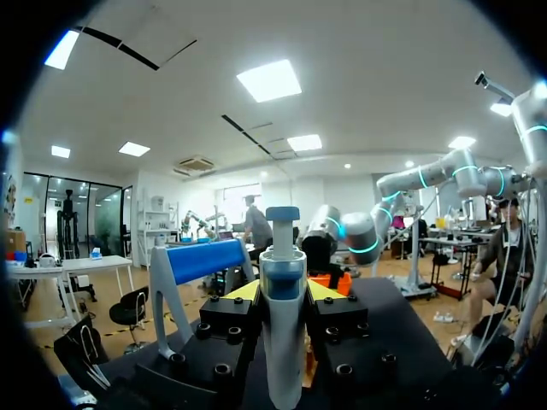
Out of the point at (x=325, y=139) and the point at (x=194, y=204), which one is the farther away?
The point at (x=194, y=204)
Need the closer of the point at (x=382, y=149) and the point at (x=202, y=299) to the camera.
The point at (x=202, y=299)
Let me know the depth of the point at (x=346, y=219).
About 51 cm
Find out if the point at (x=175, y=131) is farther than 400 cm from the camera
No
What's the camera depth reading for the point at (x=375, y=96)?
About 180 cm
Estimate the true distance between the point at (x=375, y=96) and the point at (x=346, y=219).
About 230 cm
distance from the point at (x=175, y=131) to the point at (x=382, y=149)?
About 423 cm
